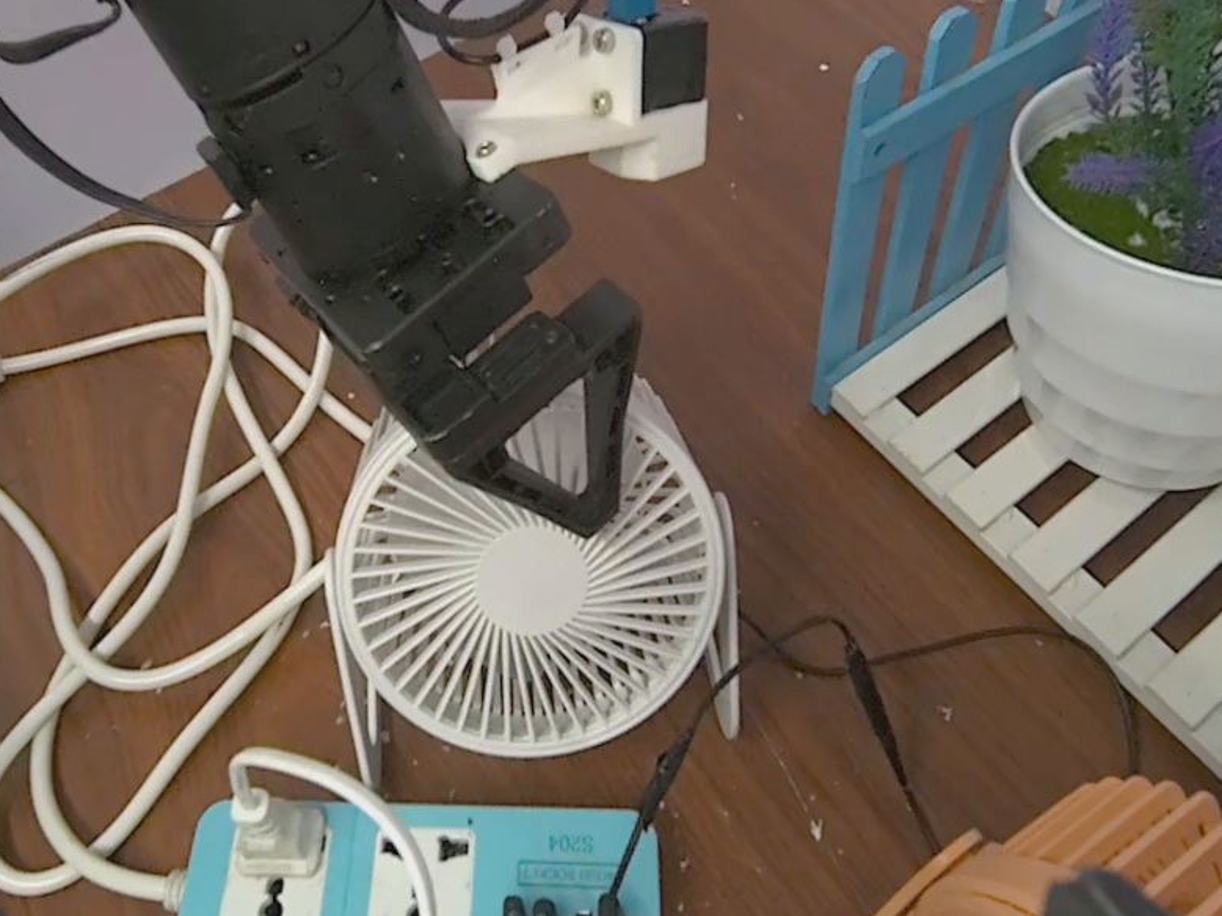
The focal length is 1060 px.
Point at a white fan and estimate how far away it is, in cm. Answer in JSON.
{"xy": [520, 637], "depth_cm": 34.9}
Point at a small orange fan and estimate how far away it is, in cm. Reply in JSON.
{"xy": [1127, 827], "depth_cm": 27.0}
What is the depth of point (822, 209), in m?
0.552
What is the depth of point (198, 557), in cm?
46.9
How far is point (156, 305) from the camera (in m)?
0.561
